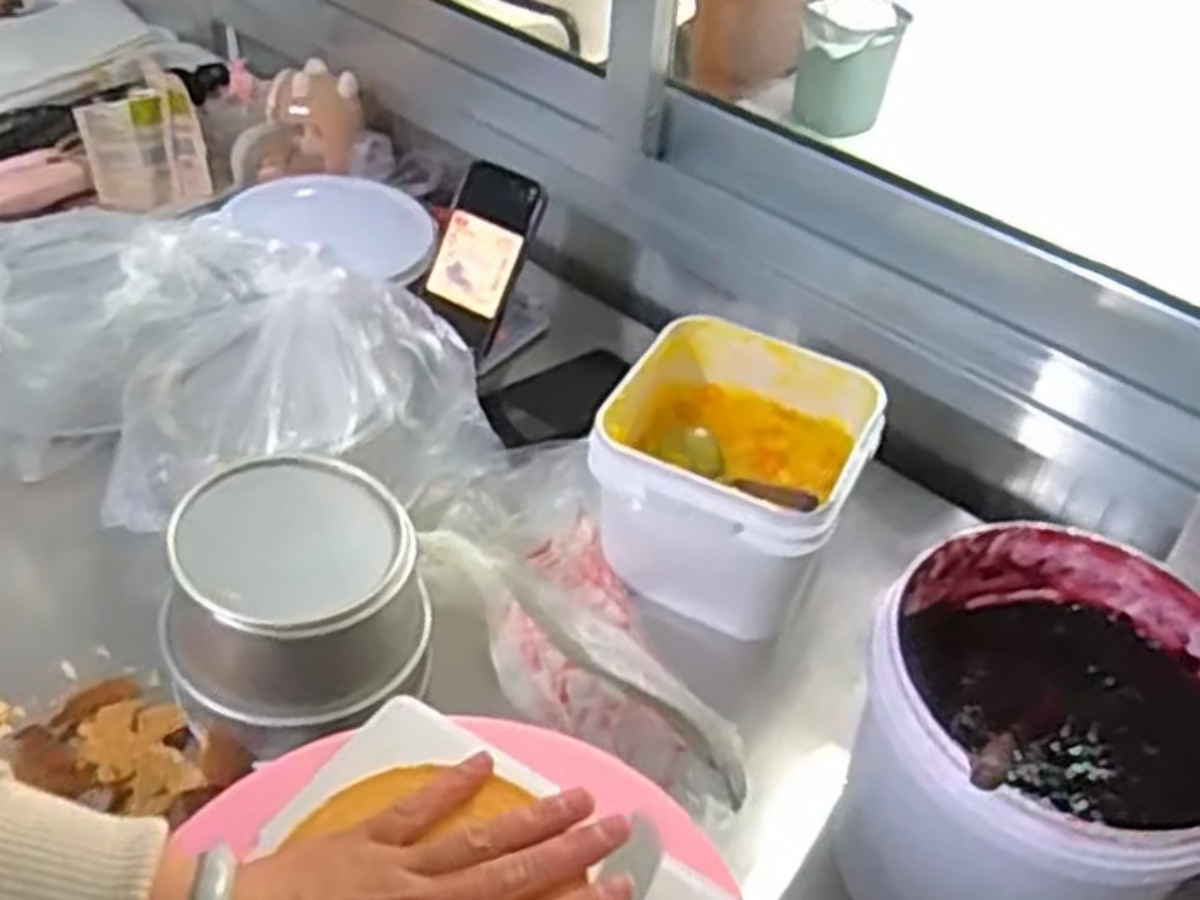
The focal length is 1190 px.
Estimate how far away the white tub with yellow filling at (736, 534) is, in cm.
84.6
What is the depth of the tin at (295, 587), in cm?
72.6
